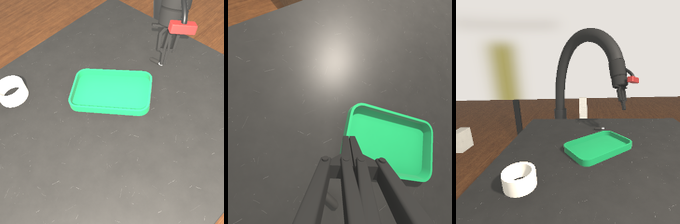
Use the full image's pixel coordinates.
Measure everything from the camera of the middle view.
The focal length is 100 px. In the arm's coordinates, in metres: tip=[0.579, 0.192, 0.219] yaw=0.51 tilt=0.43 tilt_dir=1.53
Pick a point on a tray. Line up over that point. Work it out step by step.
Tray: pixel (393, 140)
Going straight down, the gripper lands at: (331, 133)
Gap right in the image ≈ 0.175 m
Gap up in the image ≈ -0.018 m
Image right, in the arm's axes = (cos(yaw), sin(yaw)) = (cos(0.51), sin(0.51)) = (0.873, 0.488)
Image up, in the arm's axes = (-sin(yaw), cos(yaw)) = (-0.488, 0.873)
Move = gap right · image right + gap up · image up = 0.175 · (0.873, 0.488) + (-0.018) · (-0.488, 0.873) = (0.162, 0.070) m
Goal = tip + move = (0.579, 0.192) + (0.162, 0.070) = (0.741, 0.262) m
Length of the move = √(0.162² + 0.070²) = 0.176 m
Already lined up (within 0.02 m)? 0.176 ≥ 0.02, so no
